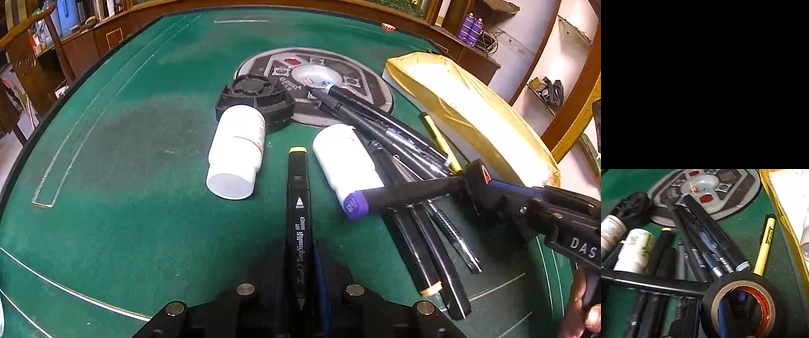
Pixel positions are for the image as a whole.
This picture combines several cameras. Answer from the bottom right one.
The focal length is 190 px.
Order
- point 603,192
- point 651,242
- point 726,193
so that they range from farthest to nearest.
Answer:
point 603,192 → point 726,193 → point 651,242

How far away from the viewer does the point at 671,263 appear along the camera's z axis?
193 millimetres

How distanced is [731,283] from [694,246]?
82mm

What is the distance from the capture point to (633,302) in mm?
168

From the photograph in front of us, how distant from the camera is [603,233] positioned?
22.5 cm

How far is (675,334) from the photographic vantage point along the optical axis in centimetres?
8.4

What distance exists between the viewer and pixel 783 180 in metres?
0.235

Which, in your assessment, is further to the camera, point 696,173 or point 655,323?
point 696,173

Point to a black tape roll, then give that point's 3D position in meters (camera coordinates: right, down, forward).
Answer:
[742, 291], at (0.027, 0.027, 0.131)

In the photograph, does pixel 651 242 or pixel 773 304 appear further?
pixel 651 242

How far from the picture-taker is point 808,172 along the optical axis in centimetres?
22.1

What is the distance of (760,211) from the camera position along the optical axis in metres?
0.224

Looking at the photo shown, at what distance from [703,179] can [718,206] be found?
0.086m

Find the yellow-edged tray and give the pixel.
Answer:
[789, 239]

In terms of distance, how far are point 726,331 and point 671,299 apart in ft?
0.332

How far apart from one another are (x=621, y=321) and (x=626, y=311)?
1.3cm

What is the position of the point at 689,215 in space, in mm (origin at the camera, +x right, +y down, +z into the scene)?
(-20, -48, 230)

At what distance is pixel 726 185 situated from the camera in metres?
0.272

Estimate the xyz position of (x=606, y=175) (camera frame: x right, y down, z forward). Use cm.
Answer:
(-30.4, -23.8, 48.0)
